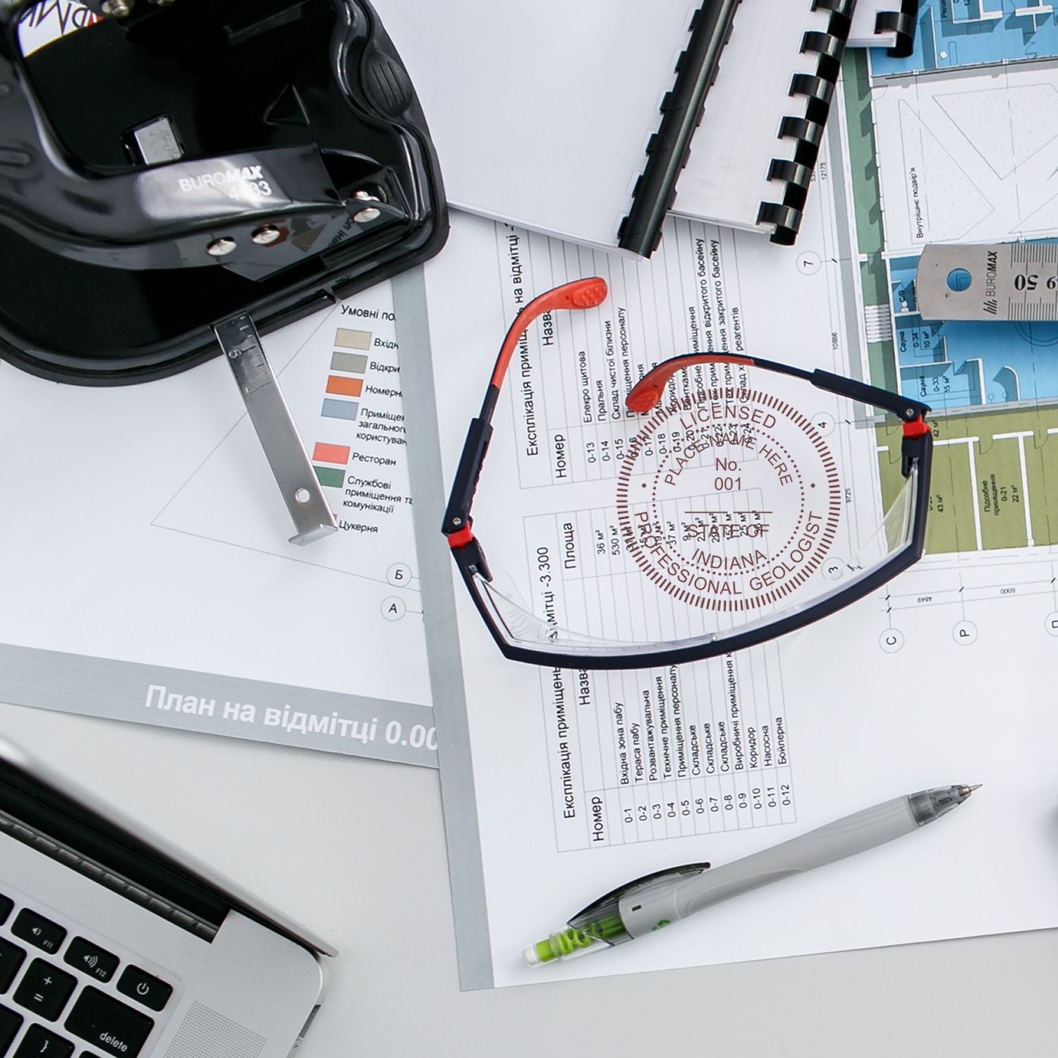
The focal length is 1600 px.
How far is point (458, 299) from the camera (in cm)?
49.2
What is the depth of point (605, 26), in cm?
48.0
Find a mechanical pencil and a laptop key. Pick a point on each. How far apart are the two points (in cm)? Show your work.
Mechanical pencil: at (738, 875), depth ≈ 47.4 cm
Laptop key: at (44, 989), depth ≈ 46.1 cm
Offset in the image plane ≈ 20.3 cm
Depth offset = 47.4 - 46.1 = 1.3 cm
Total distance = sqrt(offset in the image plane^2 + depth offset^2) = sqrt(20.3^2 + 1.3^2) = 20.3 cm
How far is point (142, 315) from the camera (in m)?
0.482
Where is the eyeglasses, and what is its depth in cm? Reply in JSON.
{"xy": [692, 511], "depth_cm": 48.9}
